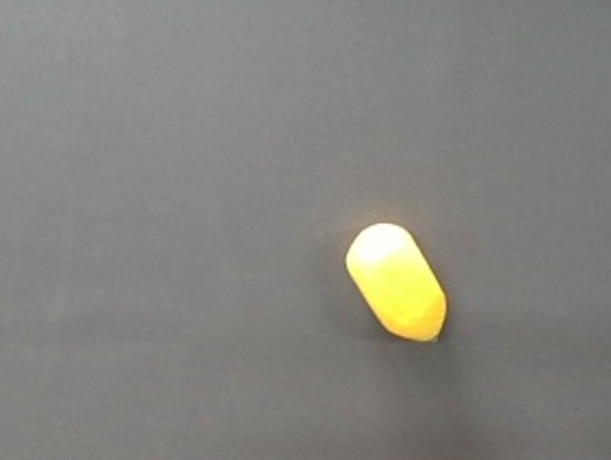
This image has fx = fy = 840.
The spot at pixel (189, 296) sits 57.9 centimeters from the camera.
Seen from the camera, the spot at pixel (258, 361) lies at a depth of 58.7 centimeters.
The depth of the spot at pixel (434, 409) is 59.3 centimeters.
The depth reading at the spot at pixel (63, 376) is 58.2 centimeters.
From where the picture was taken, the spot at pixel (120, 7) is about 55.6 centimeters away.
